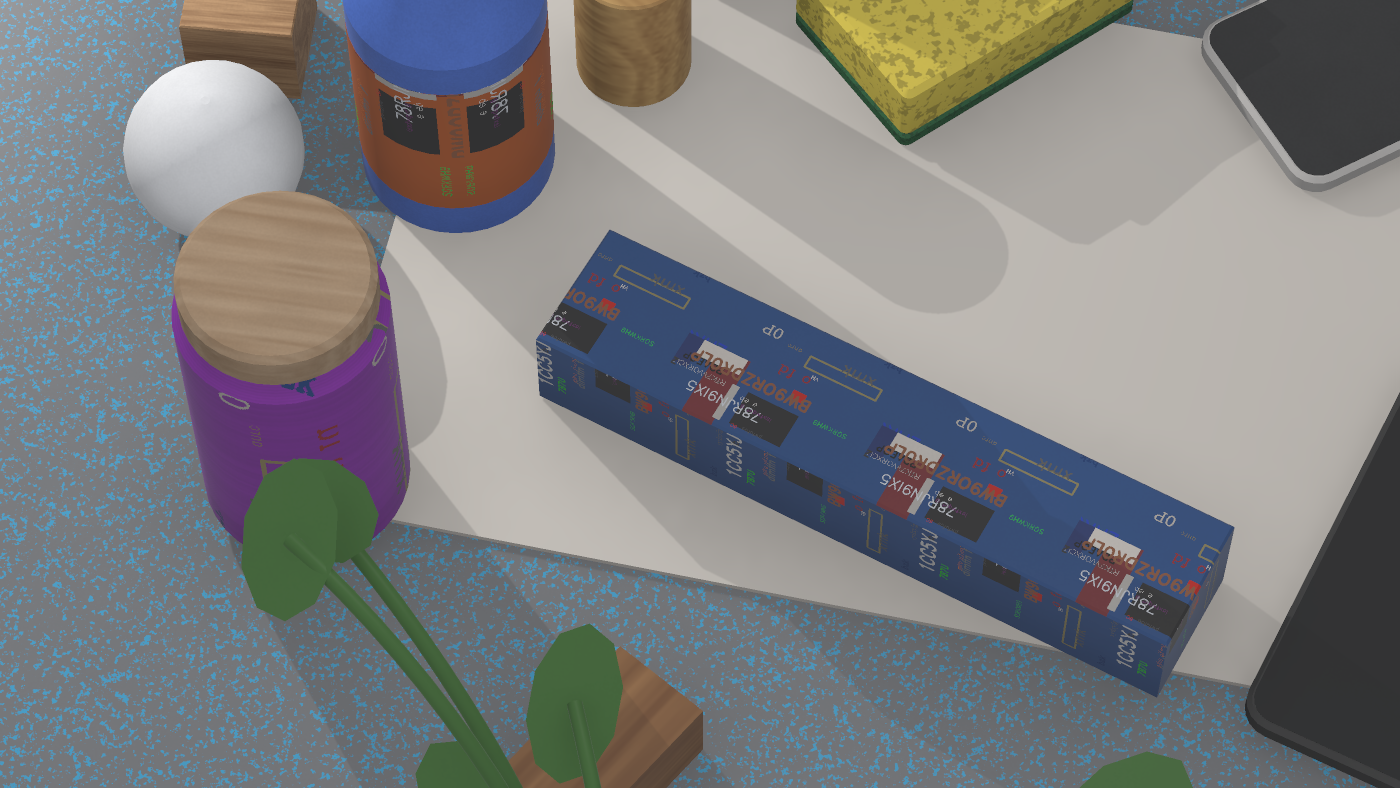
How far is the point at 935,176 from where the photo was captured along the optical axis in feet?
4.650

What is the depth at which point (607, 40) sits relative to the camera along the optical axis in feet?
4.591

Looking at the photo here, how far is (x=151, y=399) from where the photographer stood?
1.379 m

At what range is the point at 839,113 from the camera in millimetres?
1429

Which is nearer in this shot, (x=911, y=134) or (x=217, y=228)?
(x=217, y=228)

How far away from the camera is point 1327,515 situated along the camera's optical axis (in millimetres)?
1356

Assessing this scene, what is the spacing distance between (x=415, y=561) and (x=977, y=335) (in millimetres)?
191

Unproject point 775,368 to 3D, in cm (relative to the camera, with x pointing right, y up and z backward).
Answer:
(2.3, 0.8, -134.0)

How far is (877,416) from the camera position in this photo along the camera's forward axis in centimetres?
133.2

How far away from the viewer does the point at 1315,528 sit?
135.4 centimetres

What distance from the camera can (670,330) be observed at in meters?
1.347

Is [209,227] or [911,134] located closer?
[209,227]

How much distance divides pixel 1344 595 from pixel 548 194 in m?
0.285

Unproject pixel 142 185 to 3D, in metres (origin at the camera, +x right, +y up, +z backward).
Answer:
(-0.174, 0.065, -1.376)

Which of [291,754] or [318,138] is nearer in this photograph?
[291,754]

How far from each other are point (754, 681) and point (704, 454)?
72 mm

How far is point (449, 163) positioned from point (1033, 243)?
188 mm
